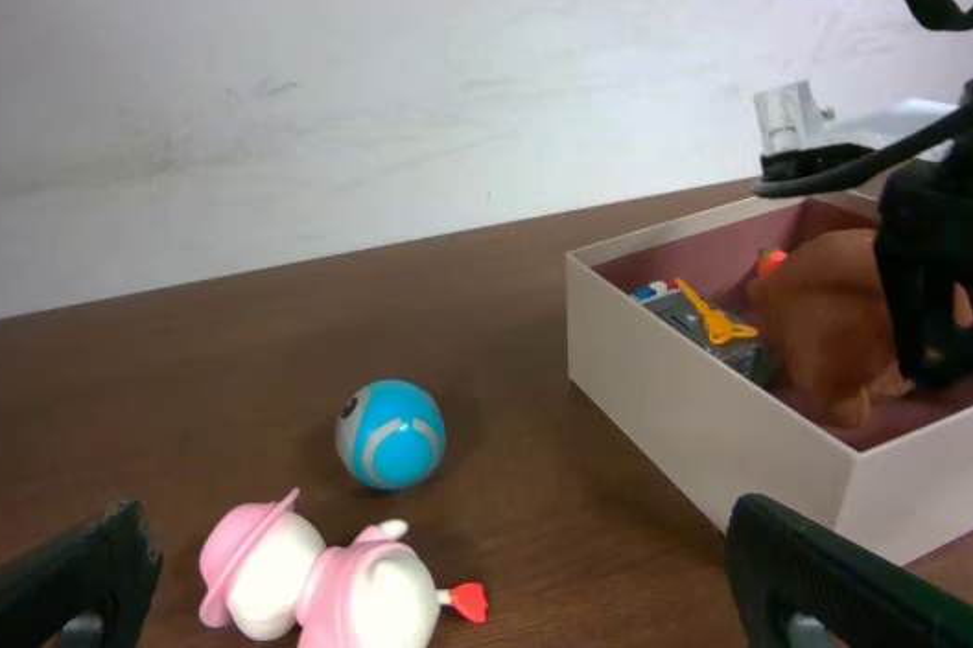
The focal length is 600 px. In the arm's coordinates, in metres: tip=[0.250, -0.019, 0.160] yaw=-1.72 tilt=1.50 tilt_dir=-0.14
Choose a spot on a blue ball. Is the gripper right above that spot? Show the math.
Blue ball: pixel (393, 442)
Spot straight below the gripper: below the image
Gap right in the image ~ -0.043 m
Gap up in the image ~ 0.163 m
Image right, in the arm's axes = (cos(yaw), sin(yaw)) = (cos(-1.72), sin(-1.72)) = (-0.149, -0.989)
Image up, in the arm's axes = (-sin(yaw), cos(yaw)) = (0.989, -0.149)
Move = gap right * image right + gap up * image up = -0.043 * (-0.149, -0.989) + 0.163 * (0.989, -0.149) = (0.168, 0.018) m
Goal = tip + move = (0.250, -0.019) + (0.168, 0.018) = (0.418, -0.001) m
Length of the move = sqrt(0.168**2 + 0.018**2) = 0.169 m
Lined up (within 0.02 m)? 0.169 >= 0.02, so no
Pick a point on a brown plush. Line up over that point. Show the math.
Brown plush: pixel (822, 317)
Spot straight below the gripper: below the image
Gap right in the image ~ 0.188 m
Gap up in the image ~ 0.208 m
Image right, in the arm's axes = (cos(yaw), sin(yaw)) = (cos(-1.72), sin(-1.72)) = (-0.149, -0.989)
Image up, in the arm's axes = (-sin(yaw), cos(yaw)) = (0.989, -0.149)
Move = gap right * image right + gap up * image up = 0.188 * (-0.149, -0.989) + 0.208 * (0.989, -0.149) = (0.178, -0.217) m
Goal = tip + move = (0.250, -0.019) + (0.178, -0.217) = (0.428, -0.236) m
Length of the move = sqrt(0.178**2 + (-0.217)**2) = 0.281 m
Lined up already (within 0.02 m)? 0.281 >= 0.02, so no
